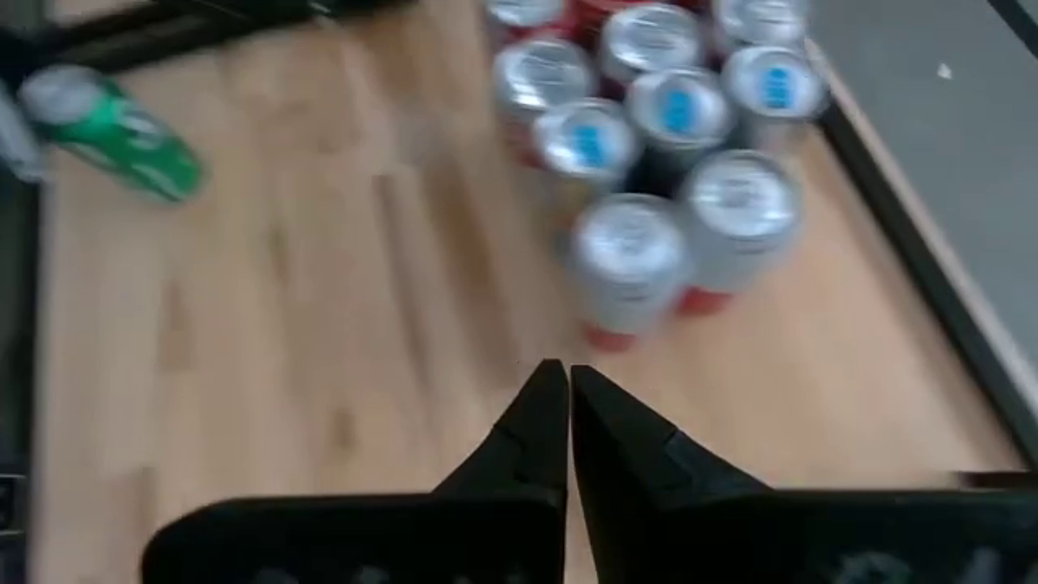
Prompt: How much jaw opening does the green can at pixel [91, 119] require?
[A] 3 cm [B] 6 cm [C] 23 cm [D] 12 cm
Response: [B]

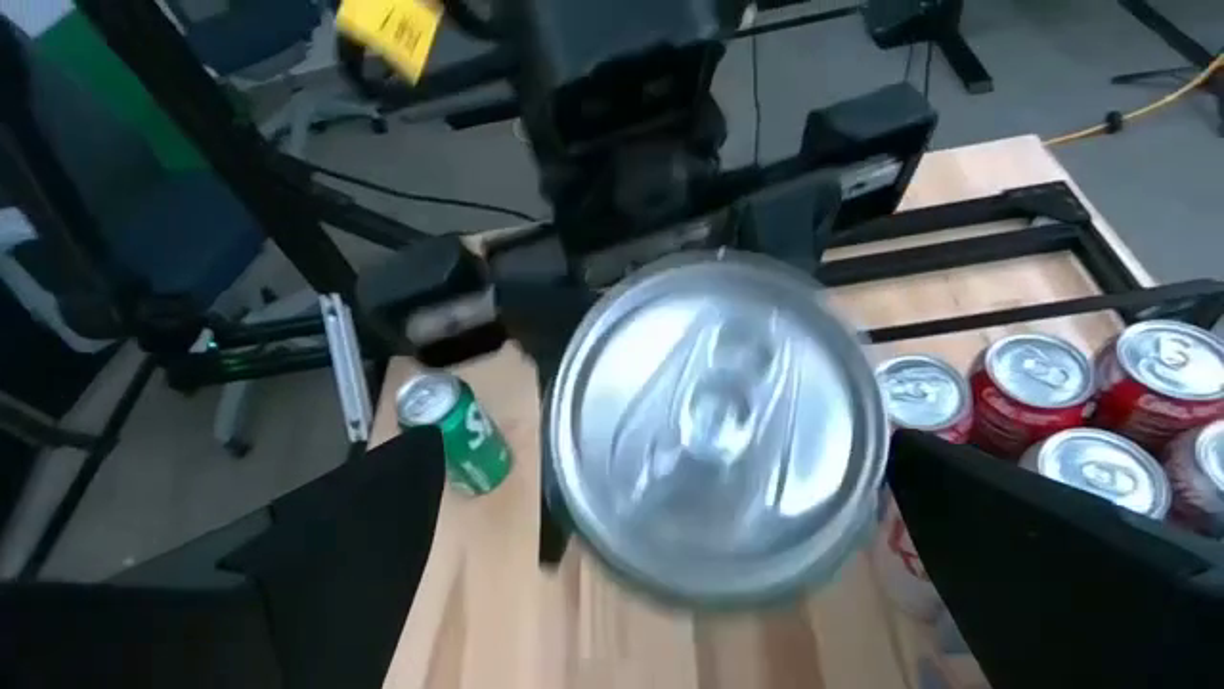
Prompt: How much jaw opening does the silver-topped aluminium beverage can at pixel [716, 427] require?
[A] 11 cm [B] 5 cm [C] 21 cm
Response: [B]

